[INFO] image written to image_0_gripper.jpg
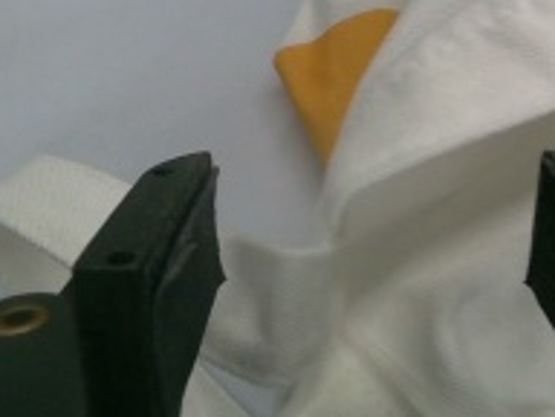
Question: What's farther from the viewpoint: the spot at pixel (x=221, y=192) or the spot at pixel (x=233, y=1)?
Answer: The spot at pixel (x=233, y=1)

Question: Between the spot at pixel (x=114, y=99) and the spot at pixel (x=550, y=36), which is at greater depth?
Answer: The spot at pixel (x=114, y=99)

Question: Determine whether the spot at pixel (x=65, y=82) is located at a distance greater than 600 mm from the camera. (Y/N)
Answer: N

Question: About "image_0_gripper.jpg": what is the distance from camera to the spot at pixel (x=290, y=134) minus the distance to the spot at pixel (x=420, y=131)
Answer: 160 mm

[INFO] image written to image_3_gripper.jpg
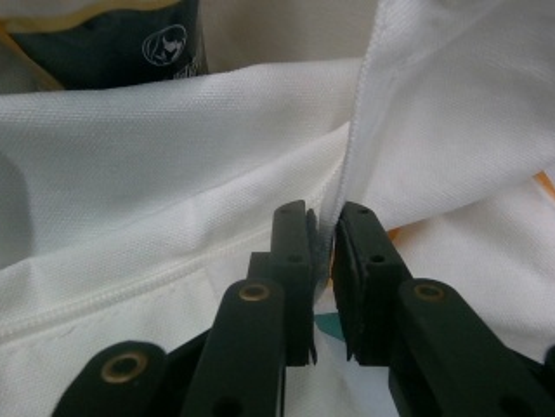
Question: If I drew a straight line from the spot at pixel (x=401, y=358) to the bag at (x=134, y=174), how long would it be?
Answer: 83 mm

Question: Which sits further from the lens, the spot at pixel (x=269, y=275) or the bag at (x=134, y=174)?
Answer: The bag at (x=134, y=174)

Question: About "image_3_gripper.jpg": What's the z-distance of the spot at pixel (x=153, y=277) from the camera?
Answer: 115 mm

